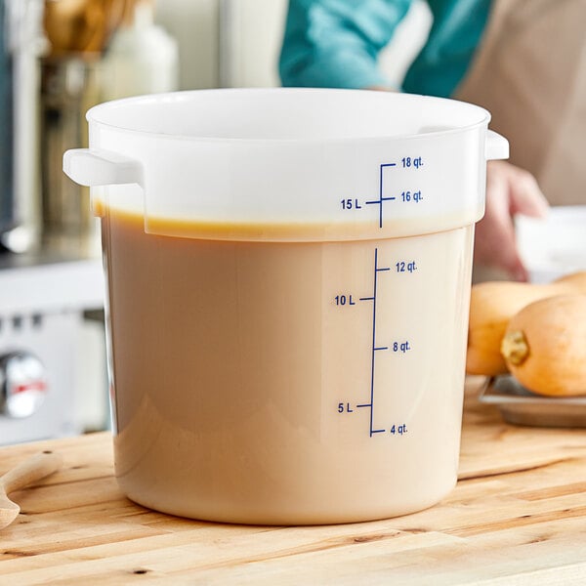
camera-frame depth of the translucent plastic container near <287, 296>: 1.34 metres
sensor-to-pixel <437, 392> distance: 1.43 metres
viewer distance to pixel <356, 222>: 1.34 metres
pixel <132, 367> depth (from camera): 1.42 metres
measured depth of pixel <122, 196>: 1.38 metres
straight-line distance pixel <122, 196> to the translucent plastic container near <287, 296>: 0.15 metres
